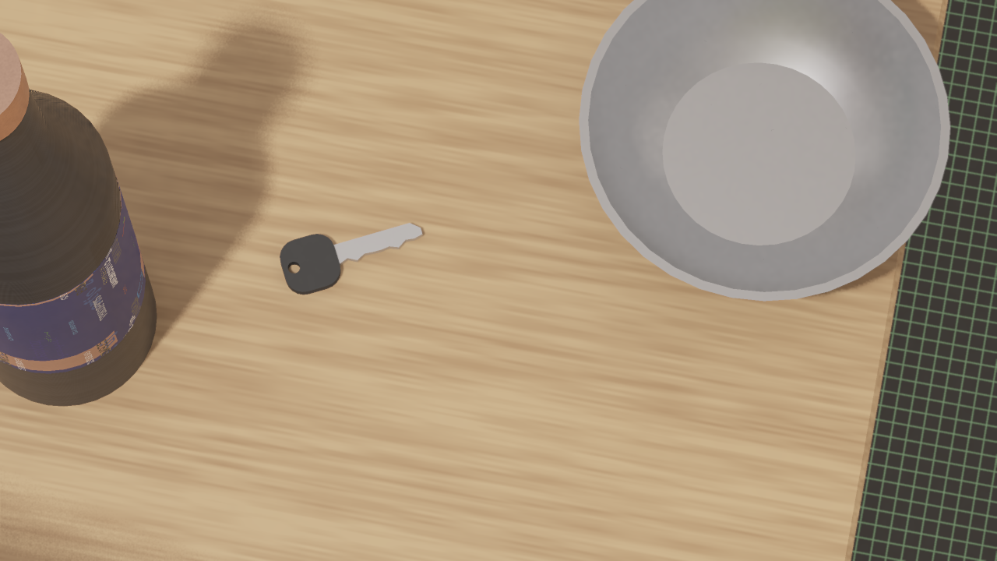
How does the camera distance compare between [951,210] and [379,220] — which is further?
[951,210]

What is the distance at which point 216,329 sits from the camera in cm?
123.6

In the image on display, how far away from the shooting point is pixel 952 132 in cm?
215.3

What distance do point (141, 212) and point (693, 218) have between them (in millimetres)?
183

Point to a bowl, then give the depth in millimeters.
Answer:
(764, 139), 1250 millimeters

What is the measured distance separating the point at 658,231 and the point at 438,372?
0.085m

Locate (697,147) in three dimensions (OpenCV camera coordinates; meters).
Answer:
(0.066, -0.044, 1.249)

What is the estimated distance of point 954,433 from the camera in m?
2.101

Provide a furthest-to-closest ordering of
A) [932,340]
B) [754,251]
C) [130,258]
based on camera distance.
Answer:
1. [932,340]
2. [754,251]
3. [130,258]

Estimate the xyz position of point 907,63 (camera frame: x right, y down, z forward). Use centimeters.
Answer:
(13.4, -7.1, 123.4)

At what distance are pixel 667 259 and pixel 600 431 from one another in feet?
0.201

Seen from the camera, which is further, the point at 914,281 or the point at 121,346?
the point at 914,281

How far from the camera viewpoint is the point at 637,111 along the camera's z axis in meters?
1.245

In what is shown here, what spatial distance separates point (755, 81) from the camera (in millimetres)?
1256

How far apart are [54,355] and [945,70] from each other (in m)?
1.078

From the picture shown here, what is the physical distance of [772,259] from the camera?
4.045 ft

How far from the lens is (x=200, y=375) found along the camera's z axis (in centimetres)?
123.2

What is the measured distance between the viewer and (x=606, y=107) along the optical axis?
123.3cm
